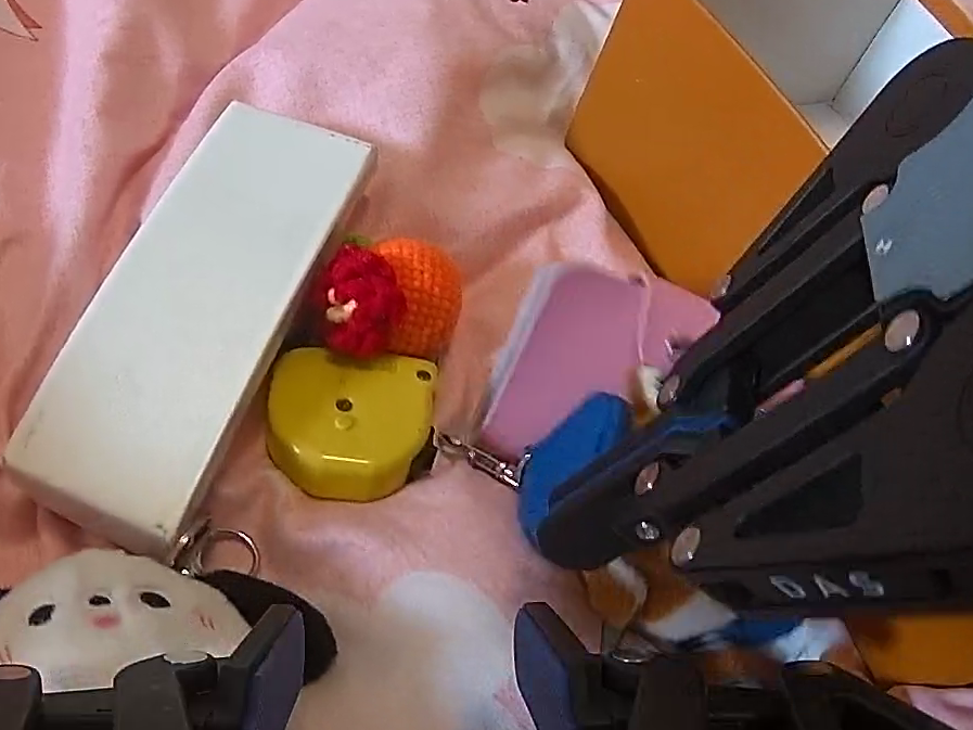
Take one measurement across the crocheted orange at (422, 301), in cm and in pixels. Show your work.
Actual size ≈ 4.1 cm
Edges: (412, 239), (433, 359)
Size in pixels = sqrt((433 - 412)^2 + (359 - 239)^2) = 122 px
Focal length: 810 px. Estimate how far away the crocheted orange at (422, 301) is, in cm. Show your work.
Depth = focal length * actual size / size in pixels = 810 * 4.1 / 122 = 27.2 cm
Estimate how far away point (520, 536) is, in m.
0.235
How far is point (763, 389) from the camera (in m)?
0.160
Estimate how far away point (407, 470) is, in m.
0.251
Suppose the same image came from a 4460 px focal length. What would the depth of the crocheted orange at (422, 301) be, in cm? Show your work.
Depth = focal length * actual size / size in pixels = 4460 * 4.1 / 122 = 149.9 cm
